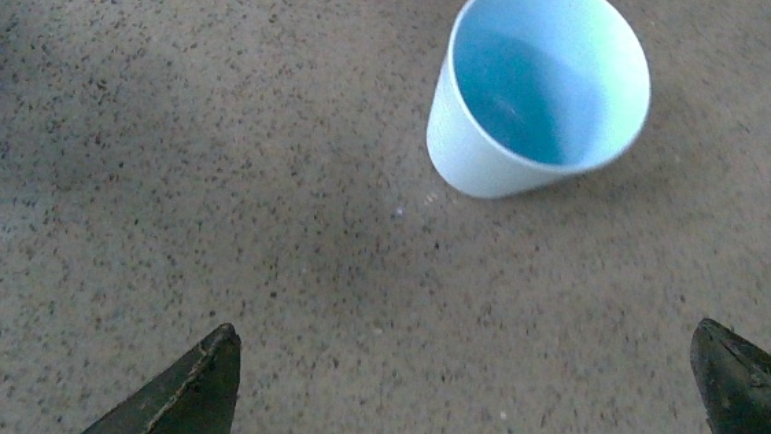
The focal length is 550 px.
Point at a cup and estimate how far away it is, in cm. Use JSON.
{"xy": [542, 98], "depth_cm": 24.8}
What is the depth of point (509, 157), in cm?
18.1
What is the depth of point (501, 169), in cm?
19.8
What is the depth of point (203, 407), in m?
0.08
